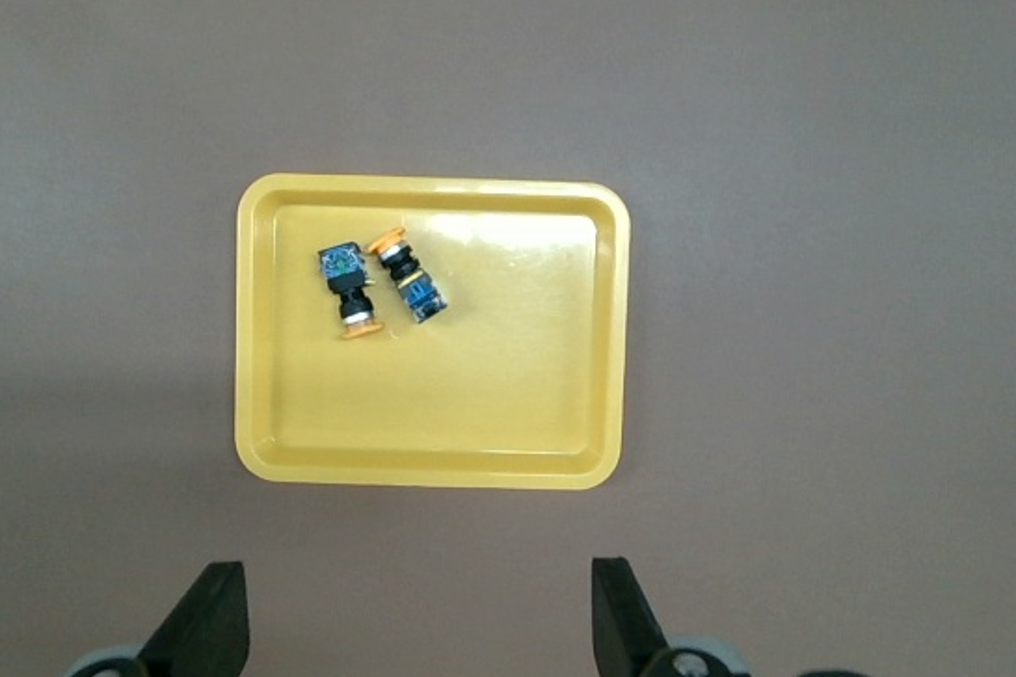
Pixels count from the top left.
the yellow tray observed depth (cm)	65
width (the yellow tray) (cm)	33
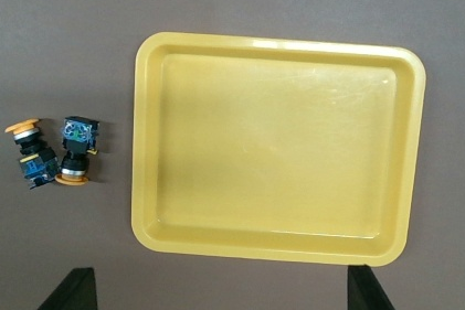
the yellow tray observed depth (cm)	53
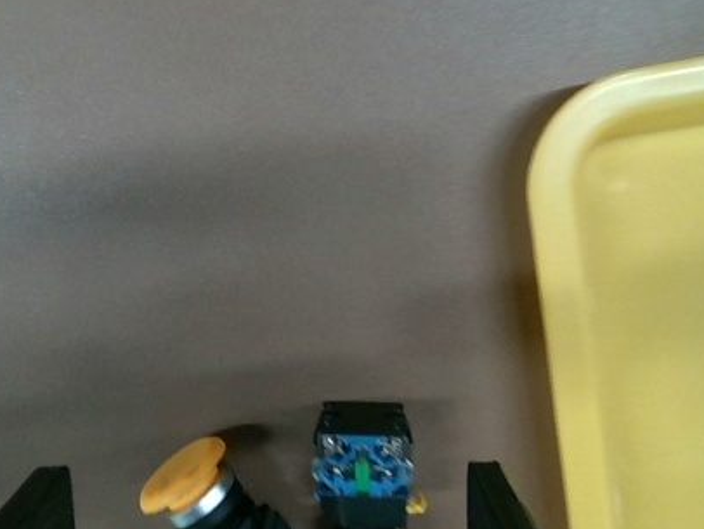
the yellow tray observed depth (cm)	24
